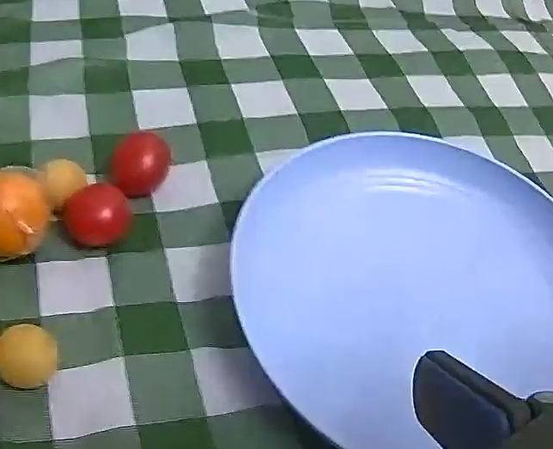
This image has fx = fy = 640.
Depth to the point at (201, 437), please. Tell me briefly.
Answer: The point at (201, 437) is at a depth of 24.0 centimeters.
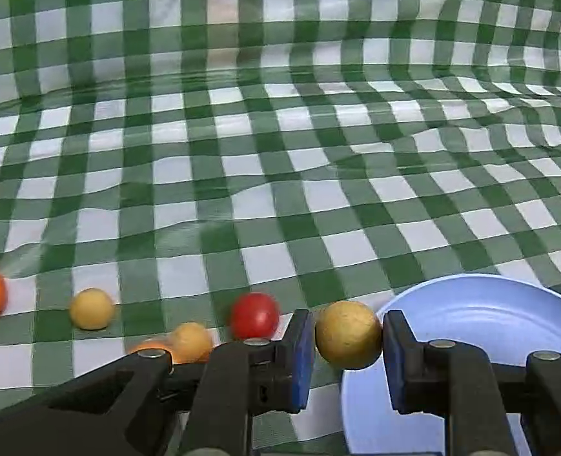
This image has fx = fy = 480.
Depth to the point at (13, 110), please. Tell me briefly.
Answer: The point at (13, 110) is at a depth of 46.0 centimeters.
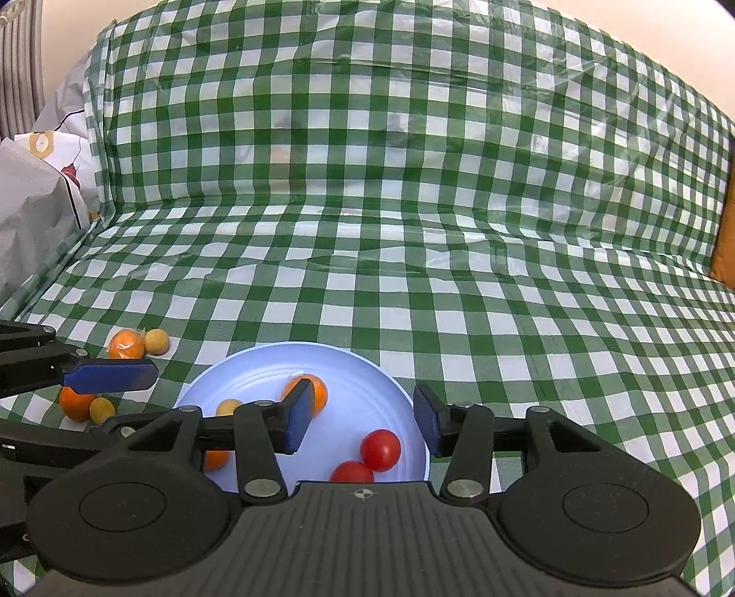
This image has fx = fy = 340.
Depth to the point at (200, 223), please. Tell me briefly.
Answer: The point at (200, 223) is at a depth of 49.8 centimeters.
